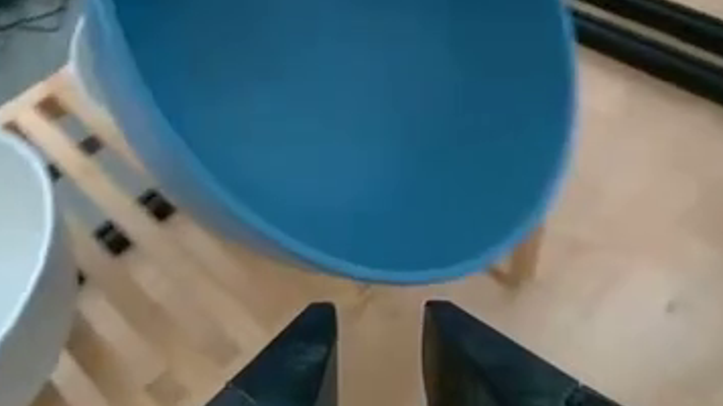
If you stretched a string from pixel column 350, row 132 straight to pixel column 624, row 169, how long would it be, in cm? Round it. 37 centimetres
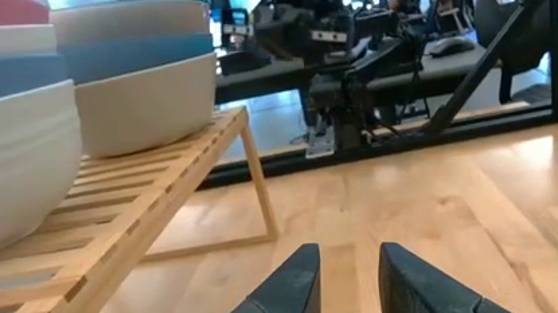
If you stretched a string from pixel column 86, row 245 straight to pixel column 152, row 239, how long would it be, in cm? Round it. 4 centimetres
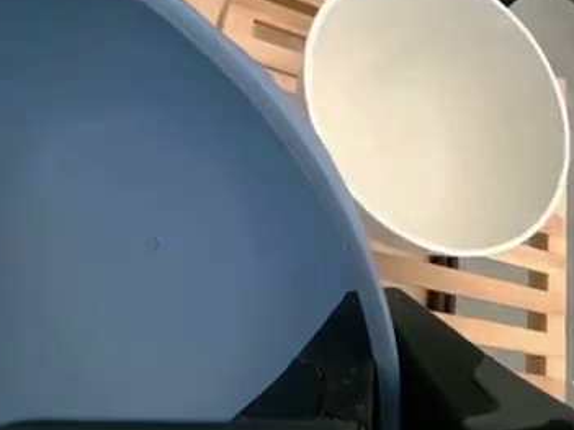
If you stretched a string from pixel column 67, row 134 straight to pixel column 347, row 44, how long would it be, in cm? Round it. 18 centimetres
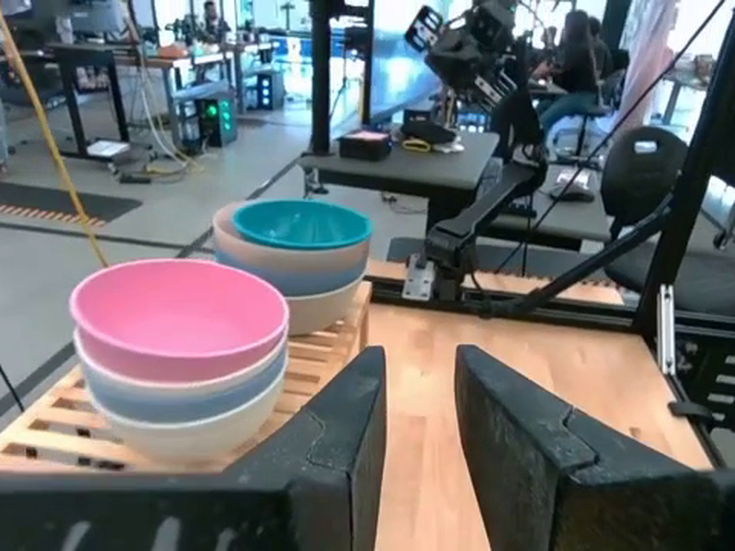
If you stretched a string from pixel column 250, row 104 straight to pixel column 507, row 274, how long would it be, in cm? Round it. 524 centimetres
